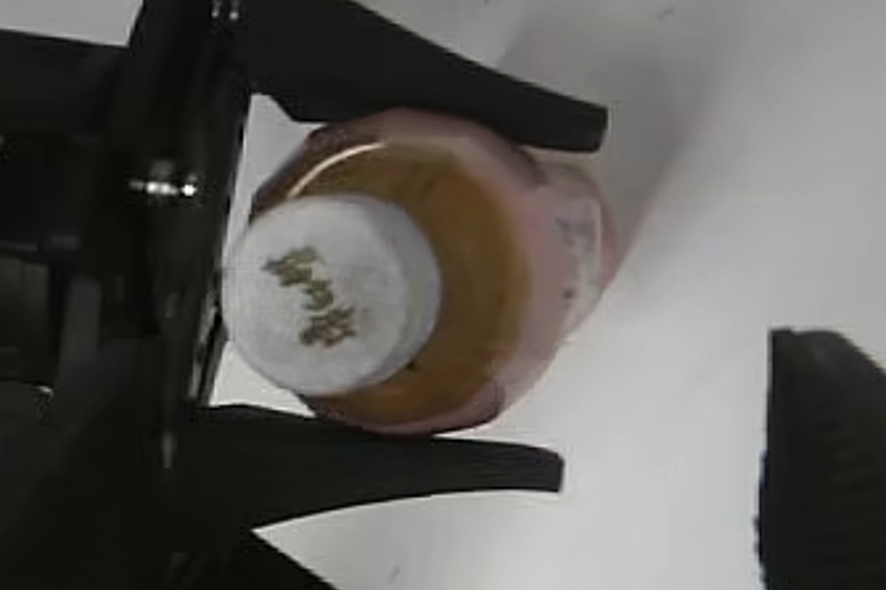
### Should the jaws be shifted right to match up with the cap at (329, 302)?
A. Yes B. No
B. No

